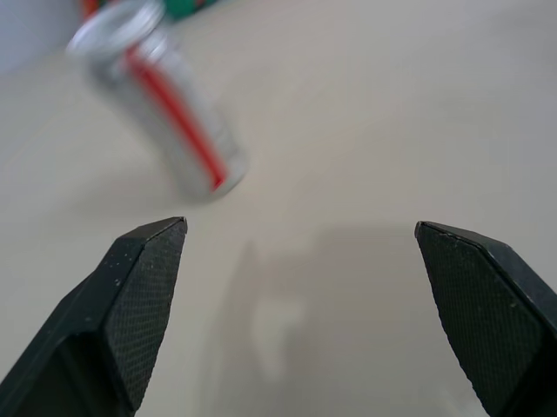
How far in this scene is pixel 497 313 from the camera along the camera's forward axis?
6.6 cm

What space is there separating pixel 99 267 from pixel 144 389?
0.028 metres

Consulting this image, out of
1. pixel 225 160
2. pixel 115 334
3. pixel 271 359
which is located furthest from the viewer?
pixel 225 160

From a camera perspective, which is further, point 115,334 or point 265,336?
point 265,336

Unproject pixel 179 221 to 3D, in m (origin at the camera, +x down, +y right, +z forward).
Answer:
(0.003, -0.029, 0.100)

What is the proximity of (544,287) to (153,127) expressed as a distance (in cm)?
17.2

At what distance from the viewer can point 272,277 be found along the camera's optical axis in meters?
0.180

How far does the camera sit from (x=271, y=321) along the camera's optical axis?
16.3 centimetres

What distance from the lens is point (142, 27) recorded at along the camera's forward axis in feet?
0.498

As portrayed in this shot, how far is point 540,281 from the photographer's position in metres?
0.063

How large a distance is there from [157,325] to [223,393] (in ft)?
0.285

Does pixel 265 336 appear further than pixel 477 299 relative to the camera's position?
Yes

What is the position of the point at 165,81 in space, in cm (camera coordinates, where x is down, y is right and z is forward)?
(-6.2, -5.4, 16.4)

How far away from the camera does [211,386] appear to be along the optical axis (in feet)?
0.490

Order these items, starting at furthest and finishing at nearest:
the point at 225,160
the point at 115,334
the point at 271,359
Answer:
the point at 225,160
the point at 271,359
the point at 115,334

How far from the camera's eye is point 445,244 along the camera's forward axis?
85 mm

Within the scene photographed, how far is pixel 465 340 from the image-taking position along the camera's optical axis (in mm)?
76

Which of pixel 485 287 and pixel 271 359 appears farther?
pixel 271 359

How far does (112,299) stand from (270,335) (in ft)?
0.363

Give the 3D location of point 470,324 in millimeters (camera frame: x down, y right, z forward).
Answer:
(25, 42, 74)

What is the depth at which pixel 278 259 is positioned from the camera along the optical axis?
18.7cm
